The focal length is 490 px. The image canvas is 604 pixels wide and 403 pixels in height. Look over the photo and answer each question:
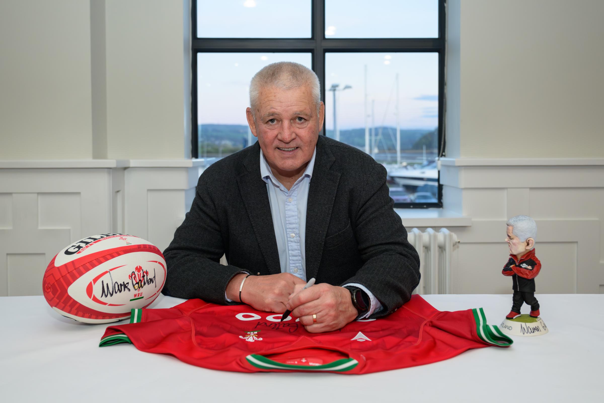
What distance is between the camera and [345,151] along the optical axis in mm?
1781

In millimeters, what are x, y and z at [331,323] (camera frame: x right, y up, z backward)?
(67, -278, -1119)

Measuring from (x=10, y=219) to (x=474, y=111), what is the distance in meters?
2.57

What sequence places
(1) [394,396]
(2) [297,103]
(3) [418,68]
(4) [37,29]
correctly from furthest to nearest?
(3) [418,68]
(4) [37,29]
(2) [297,103]
(1) [394,396]

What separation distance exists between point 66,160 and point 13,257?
580 millimetres

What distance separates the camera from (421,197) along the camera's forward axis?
3.26 meters

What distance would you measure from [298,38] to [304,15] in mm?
166

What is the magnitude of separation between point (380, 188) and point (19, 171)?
1865 millimetres

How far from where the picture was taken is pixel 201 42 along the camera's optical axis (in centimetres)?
314

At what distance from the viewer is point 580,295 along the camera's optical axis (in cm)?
141

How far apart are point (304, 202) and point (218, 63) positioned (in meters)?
1.85

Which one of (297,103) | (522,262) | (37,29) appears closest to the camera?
(522,262)

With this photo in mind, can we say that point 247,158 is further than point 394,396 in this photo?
Yes

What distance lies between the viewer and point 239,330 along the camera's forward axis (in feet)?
3.67

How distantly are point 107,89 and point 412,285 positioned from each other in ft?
7.16

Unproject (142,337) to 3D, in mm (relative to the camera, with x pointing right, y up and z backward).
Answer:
(-330, -281, -1015)

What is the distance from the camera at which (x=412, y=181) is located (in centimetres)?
327

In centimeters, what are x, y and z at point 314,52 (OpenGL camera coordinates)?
(8, 96, -316)

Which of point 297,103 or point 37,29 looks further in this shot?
point 37,29

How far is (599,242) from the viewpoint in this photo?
9.05ft

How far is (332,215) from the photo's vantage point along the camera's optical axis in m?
1.66

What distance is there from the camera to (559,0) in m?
2.78
